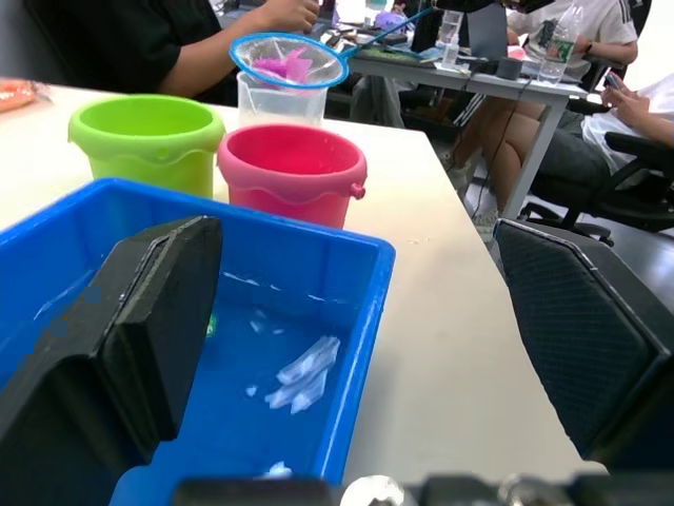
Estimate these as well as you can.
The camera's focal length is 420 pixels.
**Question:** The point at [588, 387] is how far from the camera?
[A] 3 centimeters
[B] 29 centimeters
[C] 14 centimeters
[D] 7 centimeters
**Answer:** D

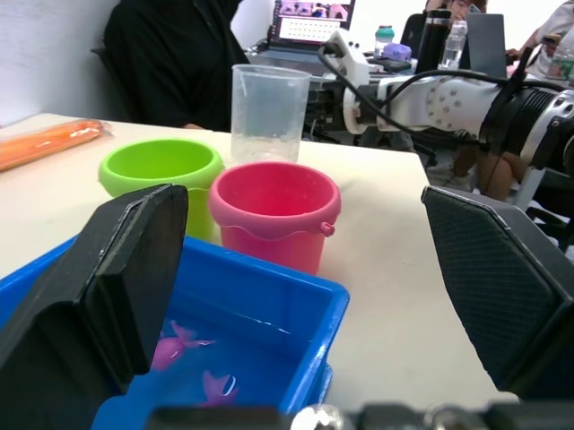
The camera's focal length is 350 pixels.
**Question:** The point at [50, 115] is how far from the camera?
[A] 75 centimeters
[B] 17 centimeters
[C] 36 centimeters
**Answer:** A

